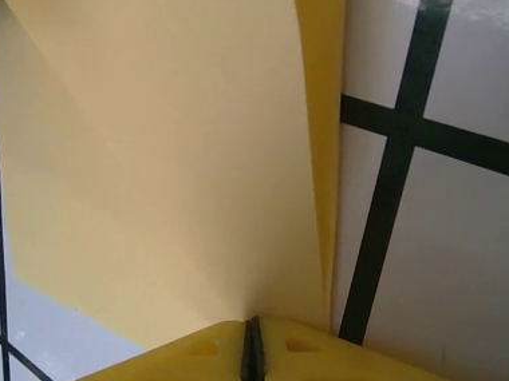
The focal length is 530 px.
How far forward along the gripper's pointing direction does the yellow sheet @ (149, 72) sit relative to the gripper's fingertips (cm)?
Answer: 1.9cm
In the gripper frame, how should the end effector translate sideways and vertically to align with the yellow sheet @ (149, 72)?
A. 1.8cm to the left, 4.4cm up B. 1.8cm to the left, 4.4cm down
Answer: A. 1.8cm to the left, 4.4cm up
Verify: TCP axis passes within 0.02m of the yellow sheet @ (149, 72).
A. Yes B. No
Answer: B. No
